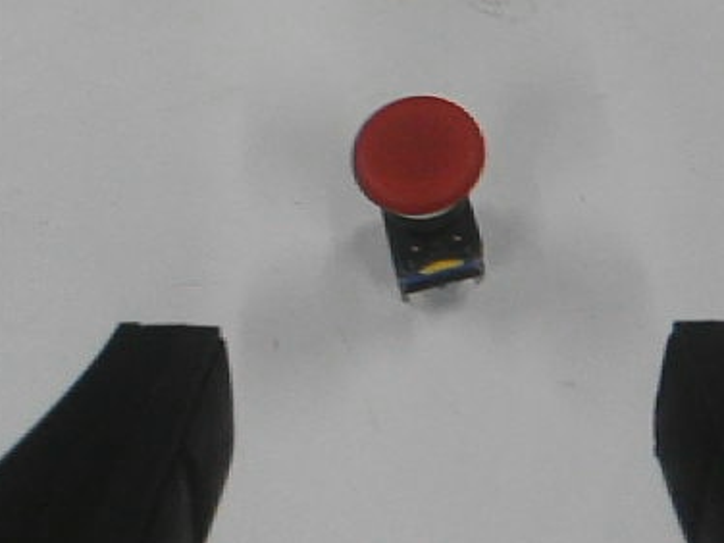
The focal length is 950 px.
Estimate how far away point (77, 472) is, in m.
0.087
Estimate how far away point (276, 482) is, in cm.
29.9
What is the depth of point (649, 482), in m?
0.296
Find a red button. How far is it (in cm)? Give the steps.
Location: (420, 153)
Endpoints: (353, 155), (484, 155)
Apparent size = 484 - 353 = 131 px
True size ≈ 3.7 cm
Depth = focal length · true size / apparent size = 950 · 3.7 / 131 = 26.8 cm
